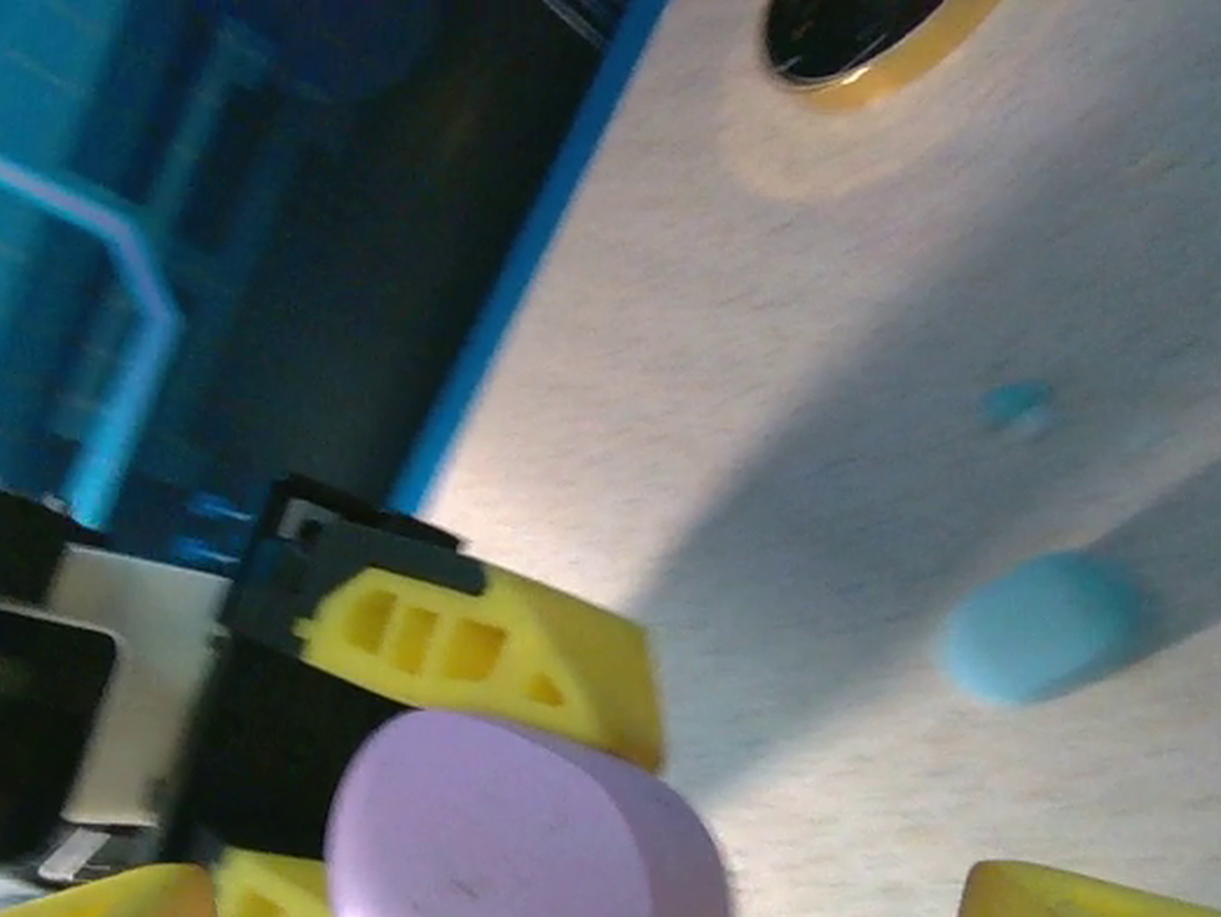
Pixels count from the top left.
(1) Longest visible extent of the blue case @ [1037, 628]? Round it.
Solution: It's about 6 cm long.
(2) Which sits in front relative to the camera, the blue earbud @ [1018, 408] or the blue case @ [1037, 628]?
Solution: That would be the blue case.
(3) Quick check: width of the blue case @ [1037, 628]? Round it.
Solution: Maybe 4 cm.
